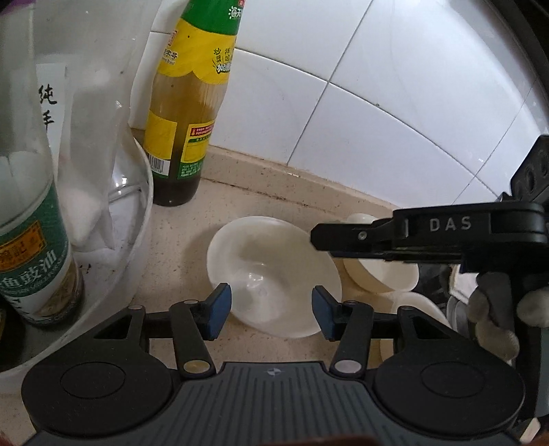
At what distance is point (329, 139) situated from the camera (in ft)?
1.005

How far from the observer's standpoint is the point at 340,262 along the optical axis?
11.90 inches

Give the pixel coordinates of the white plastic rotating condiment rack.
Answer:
(144, 220)

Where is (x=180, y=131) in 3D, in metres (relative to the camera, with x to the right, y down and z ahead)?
(-0.079, -0.085, 0.199)

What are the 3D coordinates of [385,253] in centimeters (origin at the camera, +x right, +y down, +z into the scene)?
(6.4, 1.3, 13.4)

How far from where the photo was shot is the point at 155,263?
21.1 cm

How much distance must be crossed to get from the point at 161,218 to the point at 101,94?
15.5 centimetres

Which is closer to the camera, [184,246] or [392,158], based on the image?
[184,246]

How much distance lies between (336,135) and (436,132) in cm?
15.7

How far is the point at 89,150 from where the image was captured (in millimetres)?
129

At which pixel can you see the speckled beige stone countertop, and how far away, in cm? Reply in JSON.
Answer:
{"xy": [178, 247], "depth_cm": 23.3}

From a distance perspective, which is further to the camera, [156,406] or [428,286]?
[428,286]

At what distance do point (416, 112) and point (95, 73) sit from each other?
13.75 inches

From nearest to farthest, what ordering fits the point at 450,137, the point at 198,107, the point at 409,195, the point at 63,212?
the point at 63,212, the point at 198,107, the point at 450,137, the point at 409,195

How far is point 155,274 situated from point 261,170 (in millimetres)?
183

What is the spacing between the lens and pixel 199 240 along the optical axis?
0.248m

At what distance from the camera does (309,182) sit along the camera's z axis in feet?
1.098

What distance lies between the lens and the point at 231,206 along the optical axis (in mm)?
301

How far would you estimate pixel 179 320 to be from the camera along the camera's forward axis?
8.7cm
